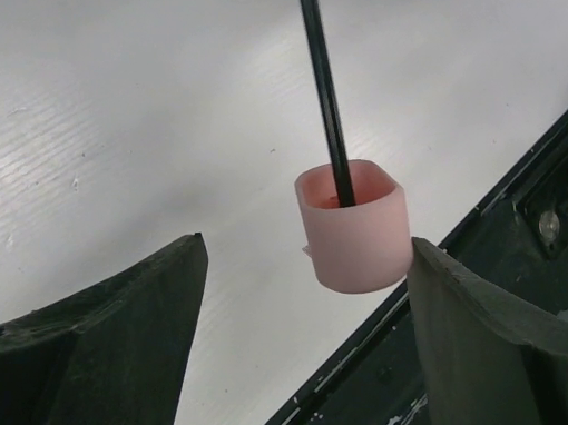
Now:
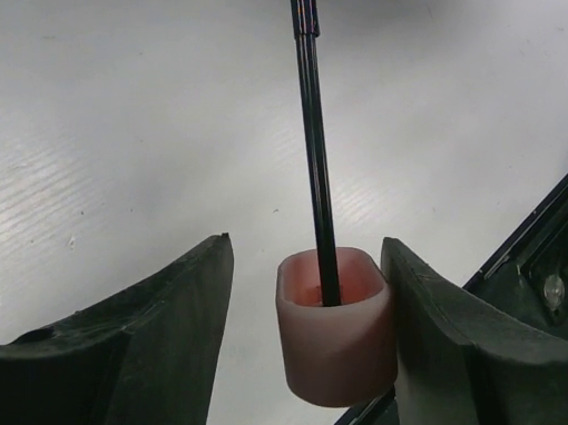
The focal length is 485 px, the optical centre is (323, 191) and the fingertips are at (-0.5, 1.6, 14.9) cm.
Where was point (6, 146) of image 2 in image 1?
[4, 90]
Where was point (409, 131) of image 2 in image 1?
[405, 71]
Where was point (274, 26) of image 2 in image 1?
out of view
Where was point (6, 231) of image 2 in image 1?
[11, 174]
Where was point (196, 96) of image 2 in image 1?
[193, 39]
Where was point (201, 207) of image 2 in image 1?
[201, 147]
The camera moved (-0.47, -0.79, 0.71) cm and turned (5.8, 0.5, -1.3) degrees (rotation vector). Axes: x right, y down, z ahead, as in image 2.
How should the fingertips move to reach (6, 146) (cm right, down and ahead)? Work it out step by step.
Match in image 1: (4, 90)
Lens distortion: small
Without the rotation = (4, 90) rotated by (-5.8, -0.5, 1.3) degrees = (5, 133)
Parallax in y = 133 - 146 = -13 px
Pixels from centre = 133 - 191 = -58 px
Depth = (focal length · move down - pixels from centre · move ahead) / parallax = (485 · (-0.79) - (-58) · 0.71) / (-13) = (-383.15 - (-41.18)) / (-13) = -341.97 / (-13) = 26.3 cm
Right of the camera ≈ -17.4 cm
Down from the camera ≈ -2.5 cm
Offset = (right, down, depth) - fingertips = (-17.4, -2.5, 26.3) - (-0.5, 1.6, 14.9) = (-16.9, -4.1, 11.4) cm
Would the fingertips close on that exact spot? no
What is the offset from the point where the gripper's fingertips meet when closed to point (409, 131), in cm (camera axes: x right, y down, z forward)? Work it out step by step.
Match in image 1: (405, 71)
Lens distortion: small
Without the rotation = (405, 71) rotated by (-5.8, -0.5, 1.3) degrees = (401, 124)
Parallax in x = 401 - 409 = -8 px, too small to triangulate
Depth by eye ≈ 40.0 cm
Right of the camera = (x - centre x) · depth / focal length = (409 - 323) · 40.0 / 485 = 7.1 cm
Down from the camera = (y - centre y) · depth / focal length = (131 - 191) · 40.0 / 485 = -4.9 cm
Offset = (right, down, depth) - fingertips = (7.1, -4.9, 40.0) - (-0.5, 1.6, 14.9) = (7.6, -6.5, 25.1) cm
Would the fingertips close on that exact spot? no
